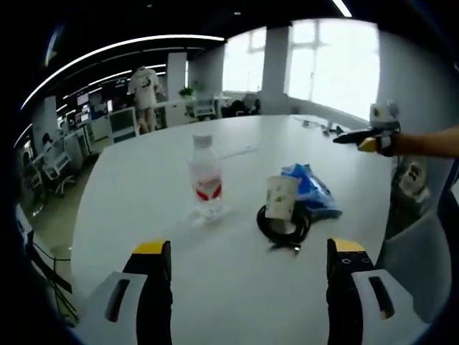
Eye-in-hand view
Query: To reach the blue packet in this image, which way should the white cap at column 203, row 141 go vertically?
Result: down
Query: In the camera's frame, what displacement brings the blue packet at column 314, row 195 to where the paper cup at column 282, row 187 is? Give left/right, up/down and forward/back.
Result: left by 8.8 cm, up by 2.4 cm, back by 4.1 cm
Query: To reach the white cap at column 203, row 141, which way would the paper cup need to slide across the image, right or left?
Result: left
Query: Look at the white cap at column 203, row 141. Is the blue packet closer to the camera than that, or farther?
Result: farther
